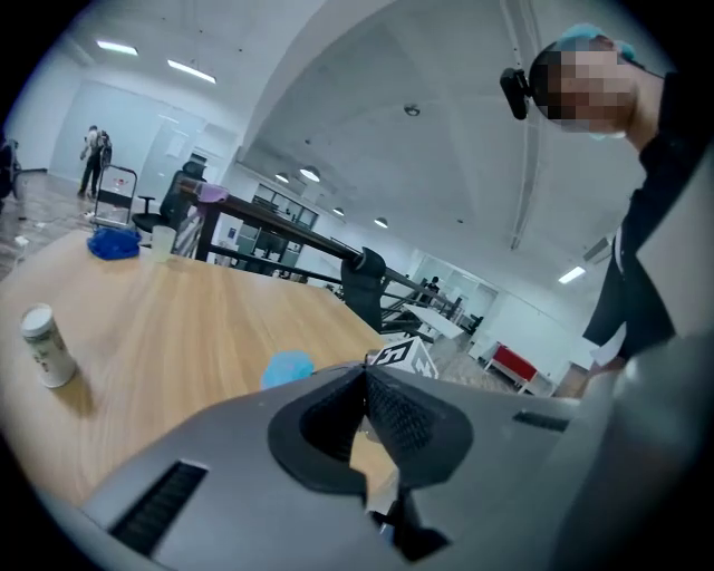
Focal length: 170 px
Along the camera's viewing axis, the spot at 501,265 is 393 cm out.
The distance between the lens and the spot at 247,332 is 35 cm.
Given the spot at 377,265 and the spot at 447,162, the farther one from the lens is the spot at 447,162.
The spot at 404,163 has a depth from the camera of 329 cm.
